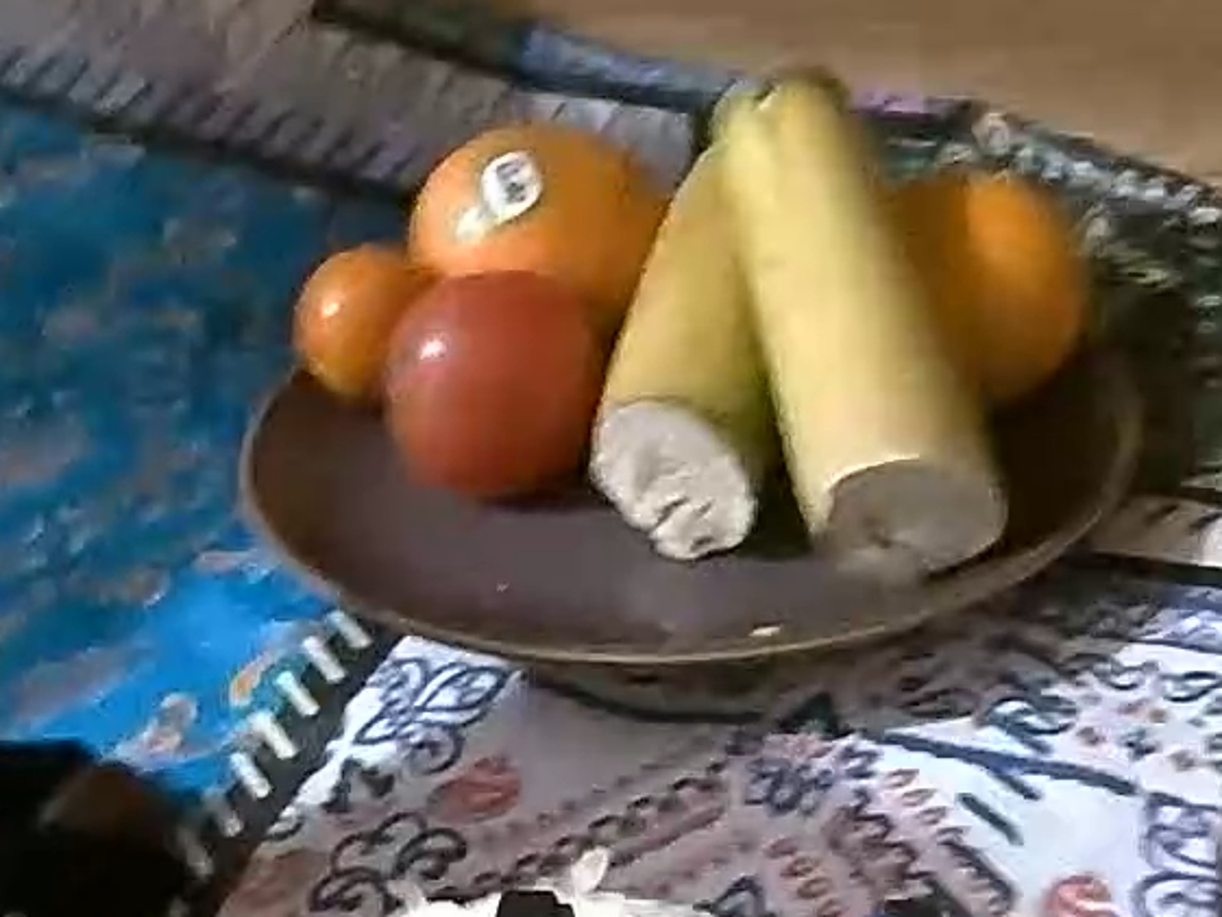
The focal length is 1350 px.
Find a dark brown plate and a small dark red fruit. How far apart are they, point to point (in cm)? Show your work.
Dark brown plate: pixel (545, 582), depth ≈ 26.4 cm
Small dark red fruit: pixel (497, 356), depth ≈ 26.6 cm
Difference across the image ≈ 4.7 cm
Depth difference = 26.6 − 26.4 = 0.2 cm
Distance = √(difference across the image² + depth difference²) = √(4.7² + 0.2²) = 4.7 cm
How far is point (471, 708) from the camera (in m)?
0.252
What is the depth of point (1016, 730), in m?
0.231
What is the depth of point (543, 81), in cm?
37.7
